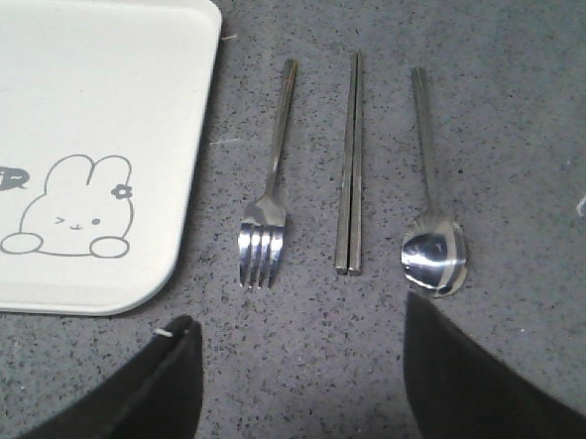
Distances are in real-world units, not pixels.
Prompt: Judging from the image, how far is pixel (185, 429) from pixel (307, 337)?
Response: ~5.7 inches

Prompt: Report the depth value at pixel (420, 279).
Response: ~10.3 inches

Prompt: How far from the camera would you say pixel (307, 337) is?
Response: ~9.6 inches

